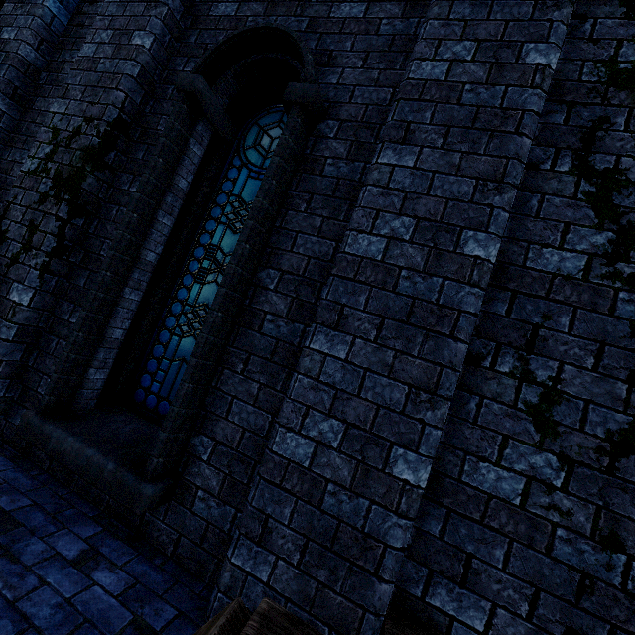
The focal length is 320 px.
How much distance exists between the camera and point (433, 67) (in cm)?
245

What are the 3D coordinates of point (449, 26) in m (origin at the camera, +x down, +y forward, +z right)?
(-2.28, 2.48, 1.04)

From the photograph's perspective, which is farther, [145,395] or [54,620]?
[145,395]

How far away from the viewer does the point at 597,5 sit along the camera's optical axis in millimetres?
2514

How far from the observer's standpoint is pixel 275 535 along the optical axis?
2053 mm

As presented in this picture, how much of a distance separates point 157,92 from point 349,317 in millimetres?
3558

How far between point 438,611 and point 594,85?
12.6 ft

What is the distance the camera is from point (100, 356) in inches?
119

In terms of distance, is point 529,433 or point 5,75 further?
point 5,75

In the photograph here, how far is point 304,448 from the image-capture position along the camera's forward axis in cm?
212

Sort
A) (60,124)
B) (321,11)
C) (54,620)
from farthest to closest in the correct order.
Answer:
(60,124) → (321,11) → (54,620)

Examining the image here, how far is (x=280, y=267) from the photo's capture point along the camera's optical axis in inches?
109

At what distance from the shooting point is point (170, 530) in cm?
254

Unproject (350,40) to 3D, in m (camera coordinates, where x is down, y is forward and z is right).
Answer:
(-2.67, 3.06, 0.32)

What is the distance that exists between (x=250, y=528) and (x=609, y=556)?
2151mm

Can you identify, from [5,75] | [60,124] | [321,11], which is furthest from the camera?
[5,75]

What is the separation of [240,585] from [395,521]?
3.60 ft

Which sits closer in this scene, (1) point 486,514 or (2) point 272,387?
(1) point 486,514

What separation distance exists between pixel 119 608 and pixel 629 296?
12.5ft

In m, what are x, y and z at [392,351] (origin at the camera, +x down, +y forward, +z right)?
(0.23, 2.10, 0.49)

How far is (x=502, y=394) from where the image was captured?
2.14 metres

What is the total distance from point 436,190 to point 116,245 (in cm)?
279

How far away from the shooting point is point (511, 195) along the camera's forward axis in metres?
2.13
